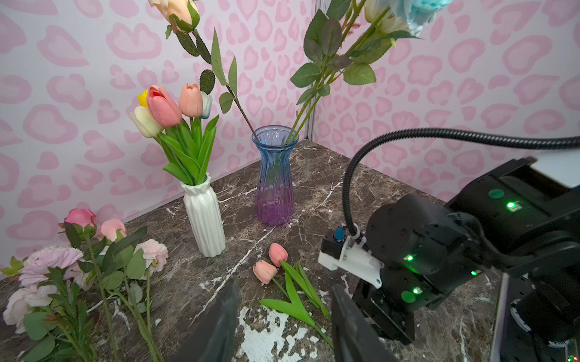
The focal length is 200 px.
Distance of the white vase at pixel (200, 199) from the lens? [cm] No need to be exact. The white vase at pixel (200, 199) sits about 37 cm away.
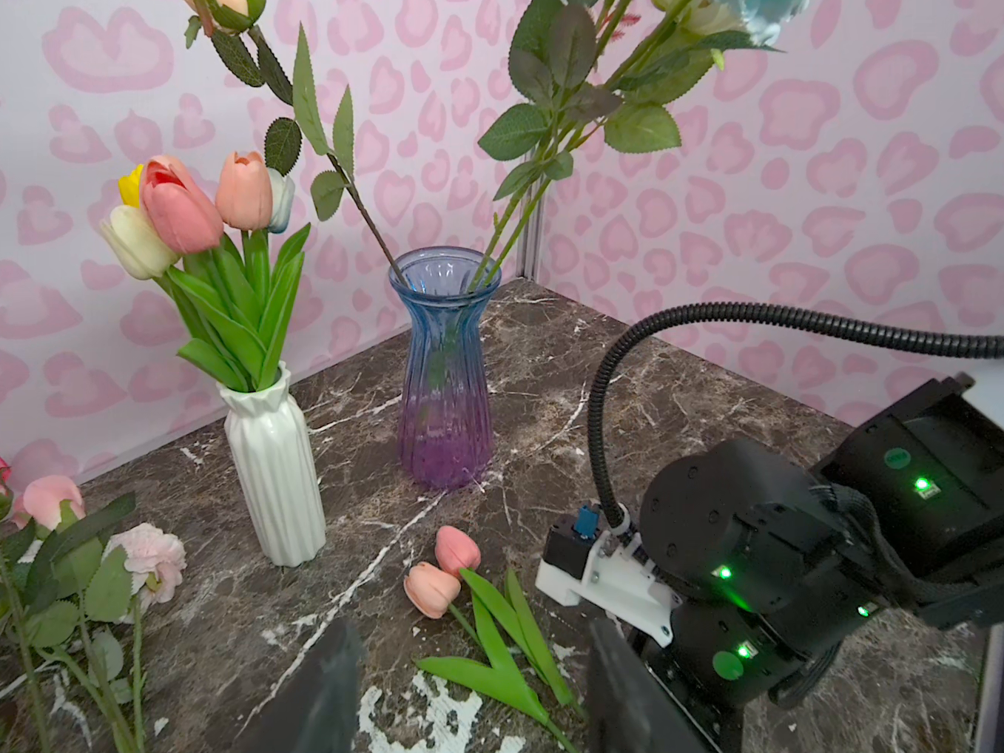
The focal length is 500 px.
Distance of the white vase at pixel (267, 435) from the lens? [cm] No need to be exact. The white vase at pixel (267, 435) sits about 38 cm away.
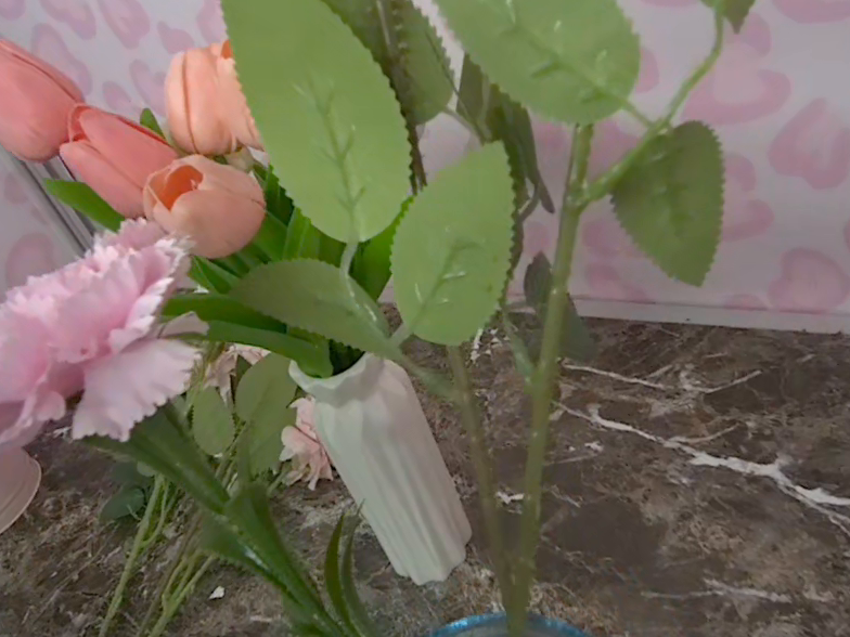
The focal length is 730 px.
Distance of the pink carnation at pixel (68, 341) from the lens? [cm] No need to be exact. The pink carnation at pixel (68, 341) sits about 16 cm away.
